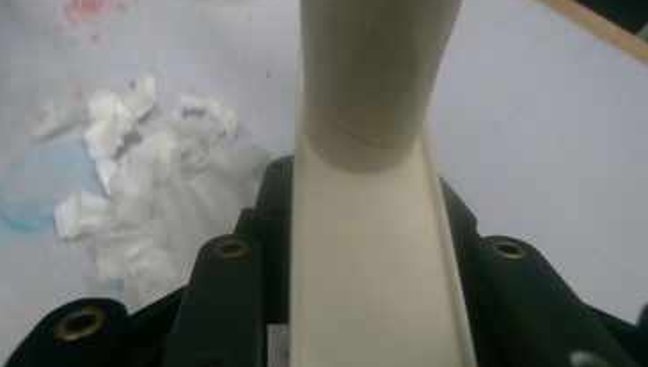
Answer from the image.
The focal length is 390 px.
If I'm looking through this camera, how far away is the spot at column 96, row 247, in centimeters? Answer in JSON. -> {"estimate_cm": 14.5}
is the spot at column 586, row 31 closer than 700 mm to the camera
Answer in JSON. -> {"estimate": true}
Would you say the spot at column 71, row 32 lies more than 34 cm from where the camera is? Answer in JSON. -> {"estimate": false}
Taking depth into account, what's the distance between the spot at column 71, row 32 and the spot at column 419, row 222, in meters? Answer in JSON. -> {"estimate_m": 0.223}
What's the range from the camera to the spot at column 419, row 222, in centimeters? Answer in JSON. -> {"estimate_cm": 8.0}
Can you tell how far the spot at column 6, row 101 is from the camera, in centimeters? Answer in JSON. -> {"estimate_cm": 17.4}
